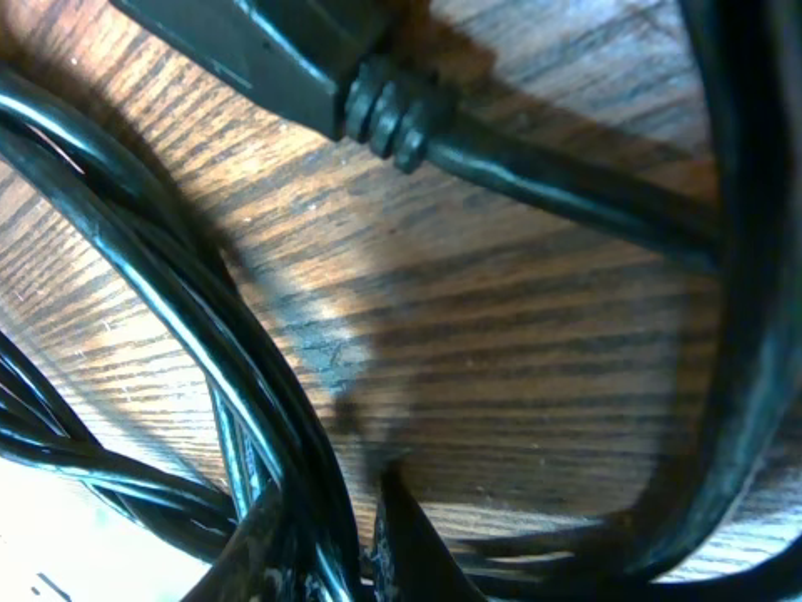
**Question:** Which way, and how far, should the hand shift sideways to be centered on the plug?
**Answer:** left by 0.2 inches

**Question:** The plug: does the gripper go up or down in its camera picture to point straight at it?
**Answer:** up

